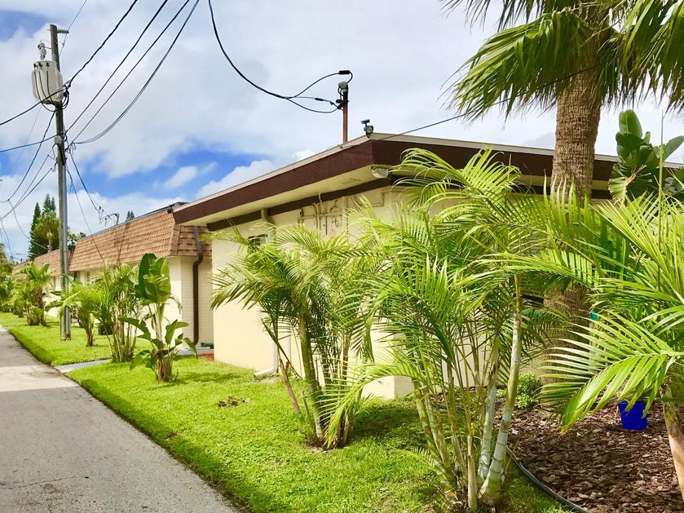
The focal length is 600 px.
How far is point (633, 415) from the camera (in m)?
5.551
